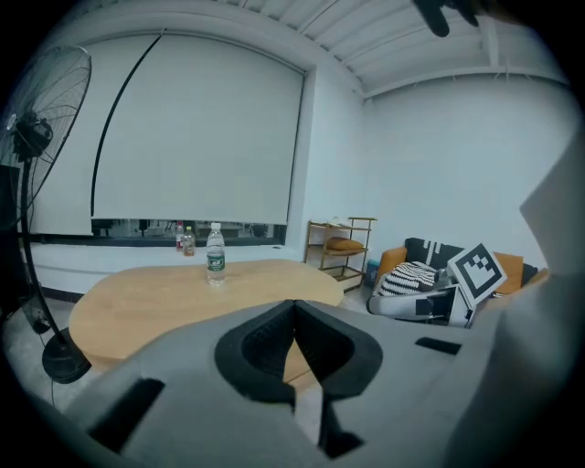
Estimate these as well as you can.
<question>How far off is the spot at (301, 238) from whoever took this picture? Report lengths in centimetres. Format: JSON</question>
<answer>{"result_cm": 131.7}</answer>
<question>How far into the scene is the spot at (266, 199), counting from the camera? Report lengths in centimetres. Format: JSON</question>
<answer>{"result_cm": 127.5}</answer>
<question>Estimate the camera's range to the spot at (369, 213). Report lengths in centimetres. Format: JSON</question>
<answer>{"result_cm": 177.5}</answer>
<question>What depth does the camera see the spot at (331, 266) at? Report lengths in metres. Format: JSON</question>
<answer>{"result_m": 1.616}</answer>
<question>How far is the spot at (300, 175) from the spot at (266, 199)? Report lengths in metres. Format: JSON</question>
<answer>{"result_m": 0.406}</answer>
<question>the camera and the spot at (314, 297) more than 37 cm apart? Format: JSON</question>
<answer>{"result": true}</answer>
